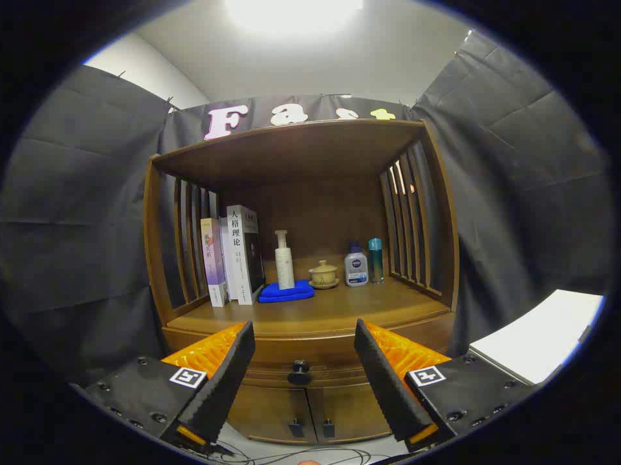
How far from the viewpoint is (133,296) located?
62.5 centimetres

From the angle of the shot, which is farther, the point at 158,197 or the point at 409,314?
the point at 158,197

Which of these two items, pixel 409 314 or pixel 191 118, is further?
pixel 191 118

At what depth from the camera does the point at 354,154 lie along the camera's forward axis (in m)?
0.457

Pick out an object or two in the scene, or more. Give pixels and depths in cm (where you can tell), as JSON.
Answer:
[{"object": "white pump bottle", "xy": [284, 259], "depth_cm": 54.0}, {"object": "white table", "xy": [542, 335]}, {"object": "small lidded cup", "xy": [323, 274], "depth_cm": 54.6}, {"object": "dark round knob", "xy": [299, 372], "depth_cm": 25.6}, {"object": "folded blue cloth", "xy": [286, 292], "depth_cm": 48.1}, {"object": "squat bottle", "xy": [355, 268], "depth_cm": 54.8}]

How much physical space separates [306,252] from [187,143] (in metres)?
1.150

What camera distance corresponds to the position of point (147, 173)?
1.042 feet

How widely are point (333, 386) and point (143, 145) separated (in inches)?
57.65

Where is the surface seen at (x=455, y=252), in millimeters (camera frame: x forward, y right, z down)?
(282, 232, 33)

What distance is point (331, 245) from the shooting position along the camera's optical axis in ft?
2.119

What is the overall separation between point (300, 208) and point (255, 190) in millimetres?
164

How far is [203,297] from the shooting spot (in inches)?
18.19

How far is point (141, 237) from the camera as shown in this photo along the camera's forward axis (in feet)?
2.467

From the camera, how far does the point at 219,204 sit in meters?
0.655

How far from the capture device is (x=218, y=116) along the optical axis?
1.158 meters

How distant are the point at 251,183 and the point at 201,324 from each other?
1.529ft

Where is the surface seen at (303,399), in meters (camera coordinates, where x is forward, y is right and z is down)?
(0.277, -0.011, 0.361)

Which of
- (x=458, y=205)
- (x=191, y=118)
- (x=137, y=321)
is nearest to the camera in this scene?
(x=137, y=321)
